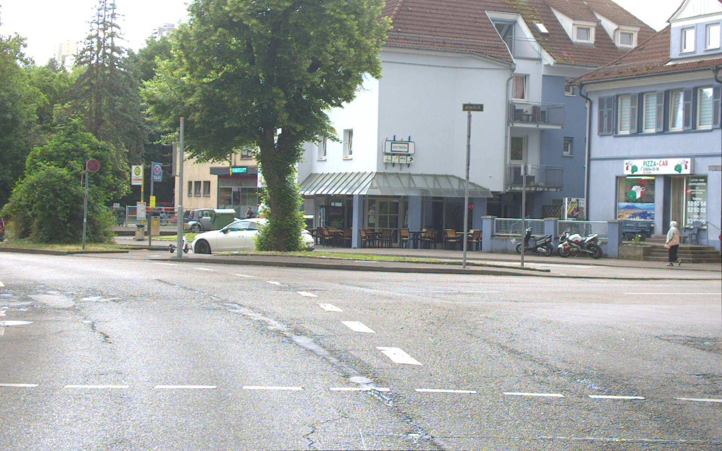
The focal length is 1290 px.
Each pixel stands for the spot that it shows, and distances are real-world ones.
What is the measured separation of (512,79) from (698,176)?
456 inches

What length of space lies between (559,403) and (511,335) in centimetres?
554

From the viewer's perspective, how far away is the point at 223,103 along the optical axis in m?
37.6

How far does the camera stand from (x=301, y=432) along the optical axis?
8.53m

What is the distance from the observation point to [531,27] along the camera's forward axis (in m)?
62.1

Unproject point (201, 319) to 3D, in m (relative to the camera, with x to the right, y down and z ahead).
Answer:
(-2.04, 1.28, 16.76)

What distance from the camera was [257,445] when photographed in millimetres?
7994

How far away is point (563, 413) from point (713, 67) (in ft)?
133

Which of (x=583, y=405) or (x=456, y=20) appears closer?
(x=583, y=405)

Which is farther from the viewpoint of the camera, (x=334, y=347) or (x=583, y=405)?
(x=334, y=347)

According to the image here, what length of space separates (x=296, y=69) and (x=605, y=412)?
2816 centimetres

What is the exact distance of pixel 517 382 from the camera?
1143 cm

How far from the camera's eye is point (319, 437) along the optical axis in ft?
27.7

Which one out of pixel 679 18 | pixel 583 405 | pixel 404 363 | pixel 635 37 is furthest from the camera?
pixel 635 37

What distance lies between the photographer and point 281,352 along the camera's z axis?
13086mm

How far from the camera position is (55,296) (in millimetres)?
20041

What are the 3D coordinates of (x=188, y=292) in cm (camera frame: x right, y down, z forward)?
(-286, 119, 2166)

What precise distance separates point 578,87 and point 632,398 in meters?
51.5

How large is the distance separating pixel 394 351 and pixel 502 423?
436cm

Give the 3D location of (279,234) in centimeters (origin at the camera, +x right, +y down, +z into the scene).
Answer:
(-238, 40, 3899)

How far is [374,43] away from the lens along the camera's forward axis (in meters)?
34.3

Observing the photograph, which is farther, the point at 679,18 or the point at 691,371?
the point at 679,18

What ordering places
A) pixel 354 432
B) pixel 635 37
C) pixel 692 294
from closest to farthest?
pixel 354 432 < pixel 692 294 < pixel 635 37
